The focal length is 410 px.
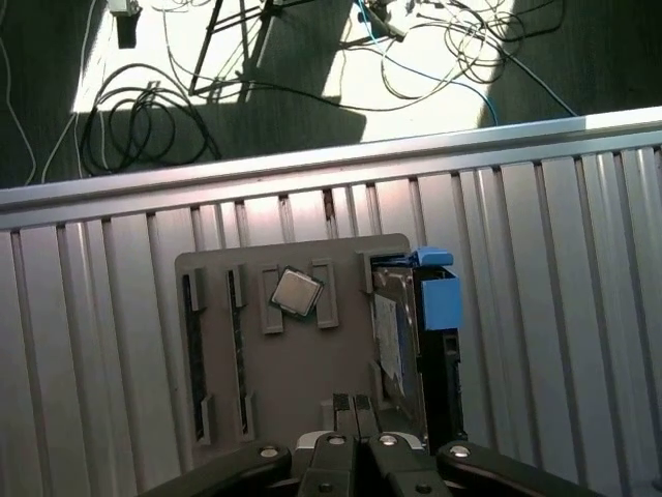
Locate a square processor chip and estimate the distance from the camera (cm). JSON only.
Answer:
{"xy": [298, 292], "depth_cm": 35.0}

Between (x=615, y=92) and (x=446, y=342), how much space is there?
142.6 centimetres

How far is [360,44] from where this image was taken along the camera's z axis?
123.3 centimetres

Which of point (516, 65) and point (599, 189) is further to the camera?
point (516, 65)

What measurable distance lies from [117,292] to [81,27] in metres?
1.227

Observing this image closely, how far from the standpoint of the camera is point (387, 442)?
0.377 ft

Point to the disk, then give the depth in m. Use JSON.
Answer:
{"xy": [401, 343], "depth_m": 0.249}

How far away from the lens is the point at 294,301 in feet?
1.147

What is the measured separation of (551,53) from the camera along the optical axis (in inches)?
49.03

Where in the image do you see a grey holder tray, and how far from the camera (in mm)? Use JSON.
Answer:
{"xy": [290, 361], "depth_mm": 359}

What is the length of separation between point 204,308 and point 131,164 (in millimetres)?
1026

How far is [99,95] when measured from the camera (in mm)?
1205

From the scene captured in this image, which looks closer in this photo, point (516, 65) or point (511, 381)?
point (511, 381)

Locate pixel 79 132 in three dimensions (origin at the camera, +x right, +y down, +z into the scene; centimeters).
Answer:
(-75.1, -36.3, 120.6)

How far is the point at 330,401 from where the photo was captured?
0.355 meters

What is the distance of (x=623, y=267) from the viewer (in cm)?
38.3

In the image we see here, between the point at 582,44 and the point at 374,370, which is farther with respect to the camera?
the point at 582,44

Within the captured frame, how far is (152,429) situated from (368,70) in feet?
3.799

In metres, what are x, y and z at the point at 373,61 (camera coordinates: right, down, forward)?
(0.130, -0.583, 1.234)

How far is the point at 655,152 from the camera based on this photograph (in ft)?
1.292
